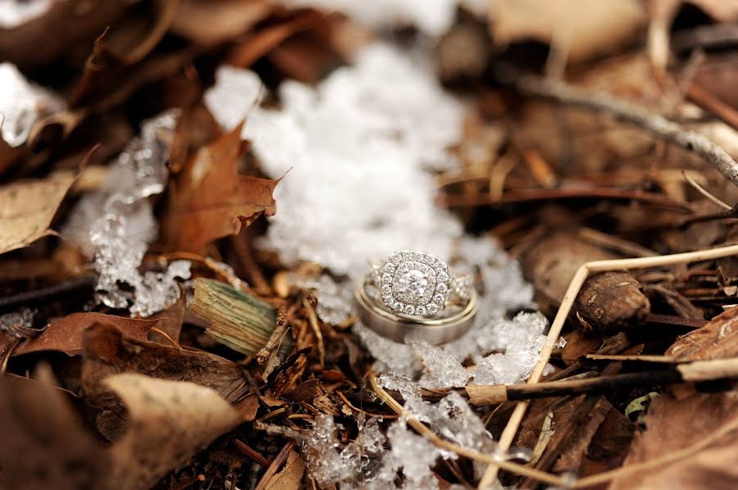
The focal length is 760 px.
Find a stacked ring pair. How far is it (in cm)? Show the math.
Position in the image: (416, 299)
Opposite edges: (354, 289), (477, 307)
Size in pixels = √((477 − 354)² + (307 − 289)²) = 124 px
Real size ≈ 2.1 cm
Distance = focal length × real size ÷ size in pixels = 760 × 2.1 ÷ 124 = 12.9 cm
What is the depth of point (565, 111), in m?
0.176
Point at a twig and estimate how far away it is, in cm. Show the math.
Position in the image: (556, 194)
Opposite edges: (438, 197), (686, 204)
Size in pixels = √((686 − 438)² + (204 − 197)²) = 248 px
Real size ≈ 5.0 cm
Distance = focal length × real size ÷ size in pixels = 760 × 5.0 ÷ 248 = 15.3 cm
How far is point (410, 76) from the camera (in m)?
0.191
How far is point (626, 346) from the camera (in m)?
0.117
